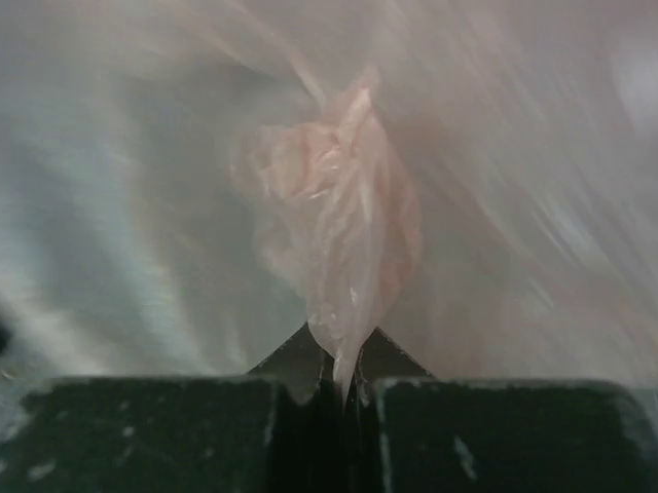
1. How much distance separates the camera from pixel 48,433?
0.031 meters
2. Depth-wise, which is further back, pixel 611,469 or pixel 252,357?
pixel 252,357
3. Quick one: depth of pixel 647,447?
0.029 meters
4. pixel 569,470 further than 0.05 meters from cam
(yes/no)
no
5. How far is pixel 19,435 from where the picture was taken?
0.032 meters
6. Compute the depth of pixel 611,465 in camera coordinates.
0.028 meters
